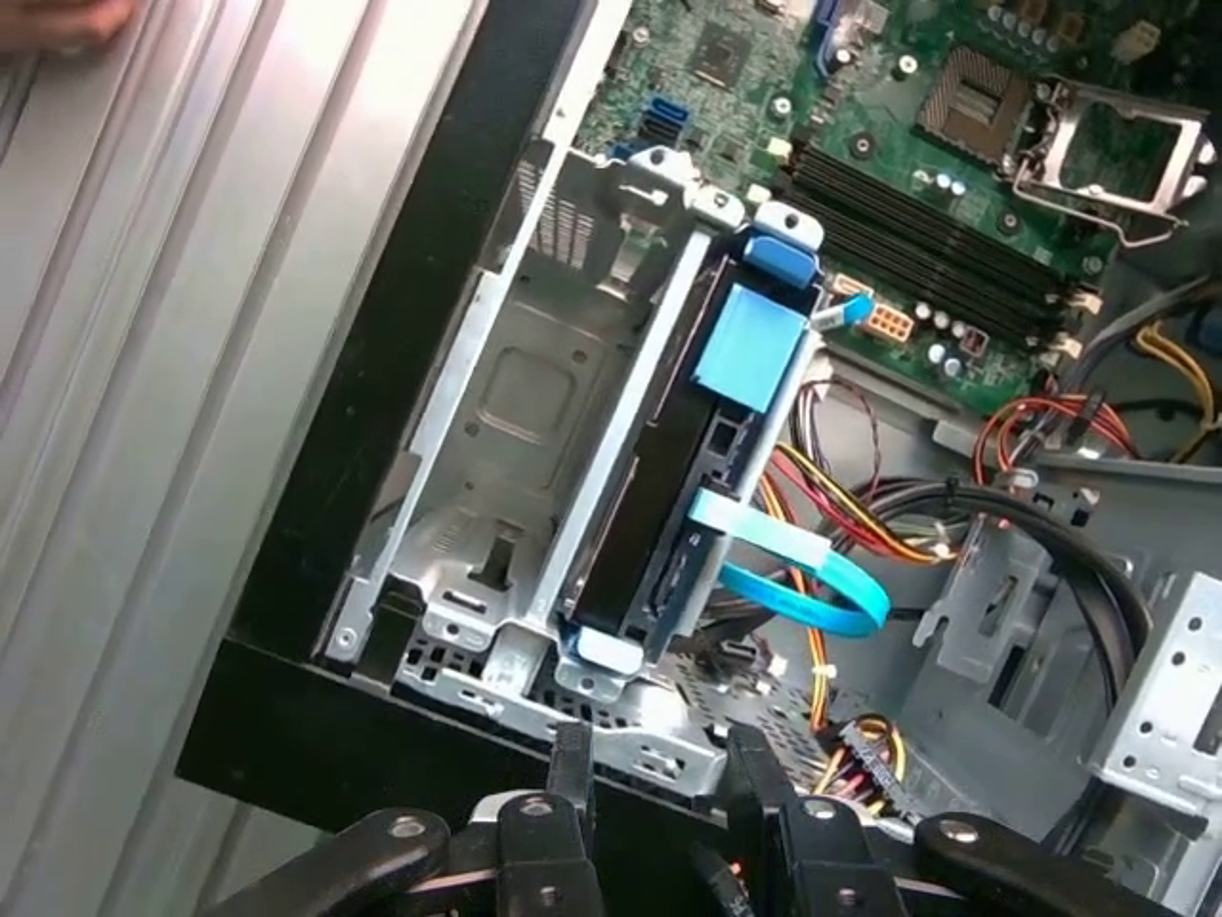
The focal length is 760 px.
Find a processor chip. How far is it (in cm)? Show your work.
Pixel: (974, 109)
Endpoints: (935, 84), (1017, 125)
Apparent size = sqrt((1017 - 935)^2 + (125 - 84)^2) = 92 px
Actual size ≈ 4.1 cm
Distance = focal length * actual size / apparent size = 760 * 4.1 / 92 = 33.9 cm
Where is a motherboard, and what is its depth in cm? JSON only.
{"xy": [884, 115], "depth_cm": 32.3}
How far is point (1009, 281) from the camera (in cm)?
32.7
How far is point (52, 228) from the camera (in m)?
0.316
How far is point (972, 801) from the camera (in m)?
0.282
